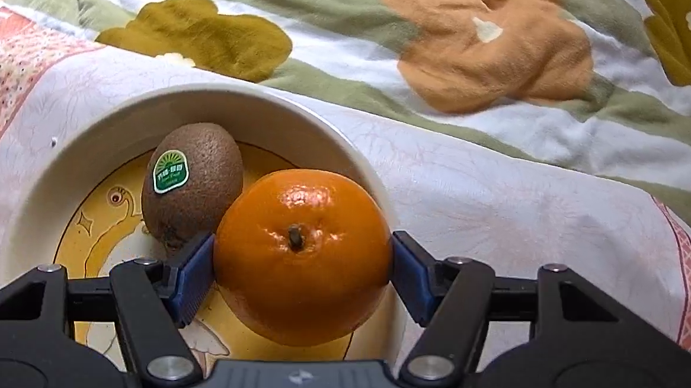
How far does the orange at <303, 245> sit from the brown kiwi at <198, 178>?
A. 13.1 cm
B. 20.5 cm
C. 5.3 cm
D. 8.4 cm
D
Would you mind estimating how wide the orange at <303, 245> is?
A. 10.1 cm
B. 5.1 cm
B
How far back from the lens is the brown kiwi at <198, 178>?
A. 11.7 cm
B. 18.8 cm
B
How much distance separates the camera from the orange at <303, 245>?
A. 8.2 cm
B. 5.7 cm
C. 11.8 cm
C
